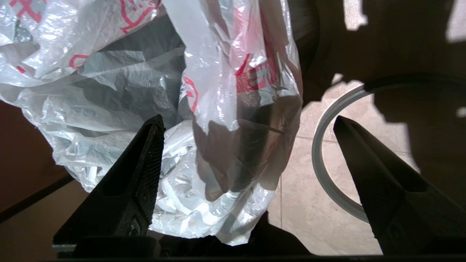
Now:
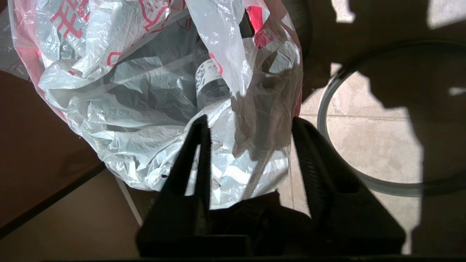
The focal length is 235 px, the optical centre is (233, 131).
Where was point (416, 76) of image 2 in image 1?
[420, 111]
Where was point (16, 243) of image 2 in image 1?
out of view
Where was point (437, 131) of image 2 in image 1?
[437, 169]
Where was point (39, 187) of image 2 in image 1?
[20, 185]
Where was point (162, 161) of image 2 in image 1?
hidden
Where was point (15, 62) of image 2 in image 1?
out of view
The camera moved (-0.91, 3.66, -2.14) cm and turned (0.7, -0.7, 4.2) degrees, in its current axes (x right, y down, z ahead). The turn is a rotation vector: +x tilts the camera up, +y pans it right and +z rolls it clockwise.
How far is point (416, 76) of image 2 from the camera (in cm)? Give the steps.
In image 1: (420, 111)
Lens distortion: small
With the camera's turn undone = (420, 111) rotated by (-0.7, 0.7, -4.2) degrees = (423, 100)
Disparity in y = 100 - 76 = 24 px
Pixels from centre = 100 - 131 = -31 px
Depth = (focal length × move down - pixels from centre × move ahead) / disparity = (235 × 3.66 - (-31) × (-2.14)) / 24 = (860.1 - 66.34) / 24 = 793.76 / 24 = 33.1 cm
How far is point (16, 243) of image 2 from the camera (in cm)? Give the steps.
In image 1: out of view, so can't triangulate
Depth by eye ≈ 59.8 cm
